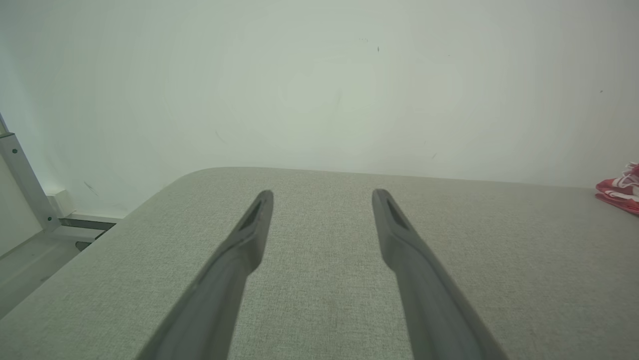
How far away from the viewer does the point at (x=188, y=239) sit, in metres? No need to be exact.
approx. 0.31 metres
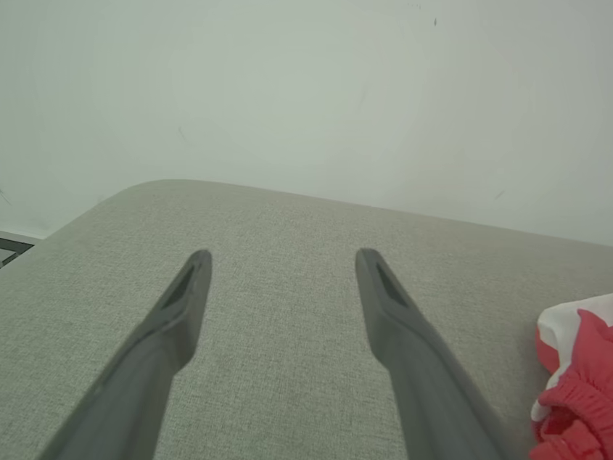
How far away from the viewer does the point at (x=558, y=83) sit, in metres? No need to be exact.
approx. 0.56 metres
